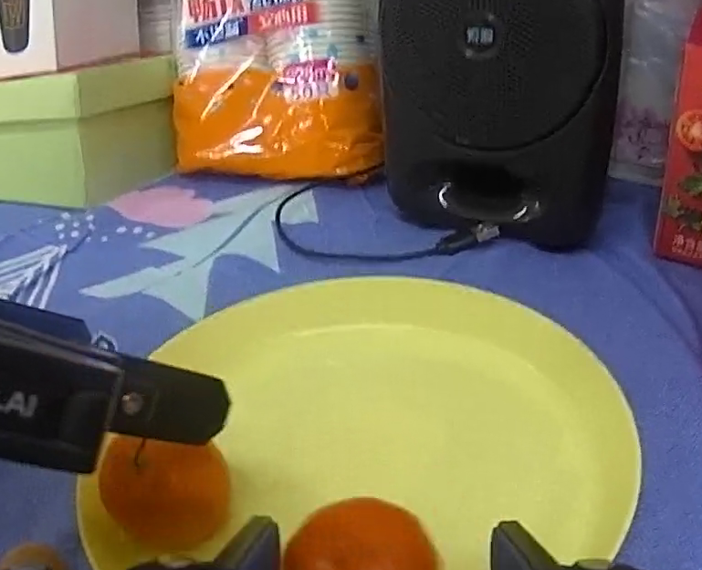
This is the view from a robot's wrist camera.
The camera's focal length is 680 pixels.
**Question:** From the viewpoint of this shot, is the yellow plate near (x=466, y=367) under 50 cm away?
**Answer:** Yep.

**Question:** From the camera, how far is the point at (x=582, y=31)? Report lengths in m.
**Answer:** 0.290

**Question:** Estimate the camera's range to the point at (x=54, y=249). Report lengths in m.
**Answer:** 0.392

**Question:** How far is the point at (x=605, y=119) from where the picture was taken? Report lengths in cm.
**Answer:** 31.1

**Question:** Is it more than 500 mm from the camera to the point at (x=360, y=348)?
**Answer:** Nope.

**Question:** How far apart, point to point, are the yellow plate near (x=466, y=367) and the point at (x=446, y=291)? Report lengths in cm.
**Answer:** 3.6

